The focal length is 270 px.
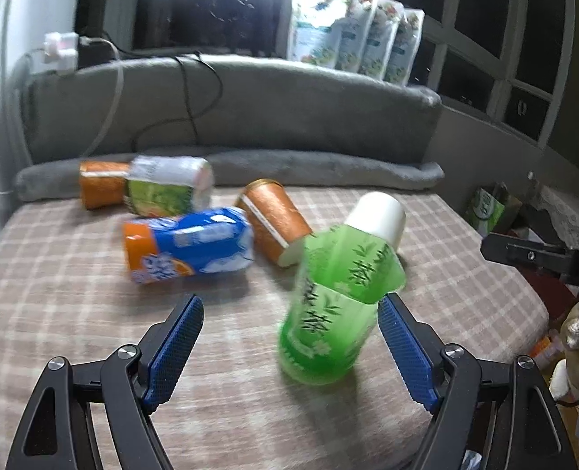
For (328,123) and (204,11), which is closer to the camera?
(328,123)

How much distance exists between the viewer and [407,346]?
85 millimetres

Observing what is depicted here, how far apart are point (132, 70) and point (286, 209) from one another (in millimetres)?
316

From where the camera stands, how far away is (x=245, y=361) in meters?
0.207

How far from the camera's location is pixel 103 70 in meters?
0.282

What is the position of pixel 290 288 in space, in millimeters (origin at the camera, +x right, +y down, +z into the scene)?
(1, 56, 280)

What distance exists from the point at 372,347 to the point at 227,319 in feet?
0.446

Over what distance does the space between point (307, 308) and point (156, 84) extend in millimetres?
382

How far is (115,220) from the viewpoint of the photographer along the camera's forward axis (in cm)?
31.1

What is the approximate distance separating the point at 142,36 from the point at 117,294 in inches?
44.22

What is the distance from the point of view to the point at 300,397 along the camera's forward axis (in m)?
0.187

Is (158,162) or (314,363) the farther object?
(158,162)

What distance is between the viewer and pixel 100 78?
28.7cm

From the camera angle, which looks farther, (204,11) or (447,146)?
(204,11)

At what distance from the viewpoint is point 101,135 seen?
344 millimetres

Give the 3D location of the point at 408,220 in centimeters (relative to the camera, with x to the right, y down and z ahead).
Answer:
(19.9, -2.3, 42.5)

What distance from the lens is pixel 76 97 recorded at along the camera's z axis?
0.288 meters

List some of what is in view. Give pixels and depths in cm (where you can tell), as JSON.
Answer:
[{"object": "plaid cushion", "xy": [53, 284]}, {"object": "grey backrest", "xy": [230, 116], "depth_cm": 39.4}, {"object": "grey bolster", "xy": [252, 169], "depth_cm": 41.7}, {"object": "green tea-print cup", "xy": [332, 306], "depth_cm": 13.5}]
